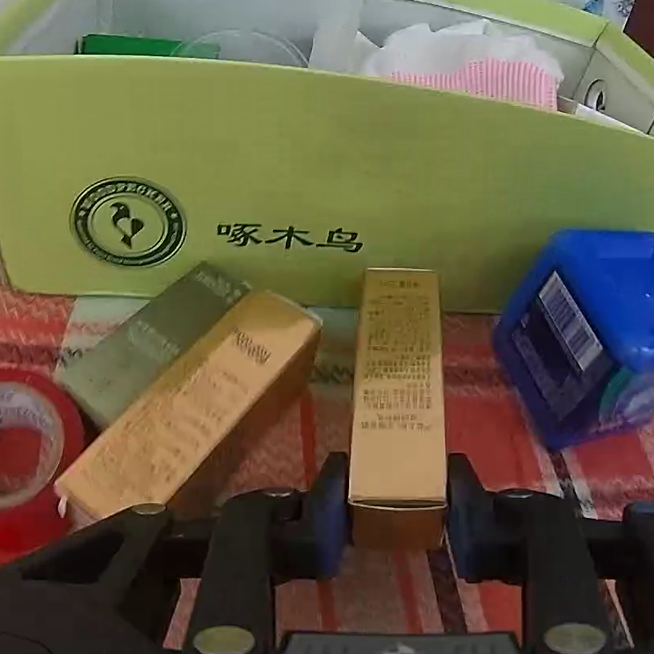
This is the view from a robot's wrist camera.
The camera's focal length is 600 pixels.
Find the true width of the brown box located at column 399, row 404. A rough figure will do.
Answer:
Around 2 centimetres
Compute the norm of the vector from the brown box located at column 399, row 404 to the blue box located at column 607, row 328. A rough figure will do.
Answer:
Around 7 centimetres
Give the depth of the brown box located at column 399, row 404 relative to the camera. A rough figure will do.
Answer:
Around 14 centimetres
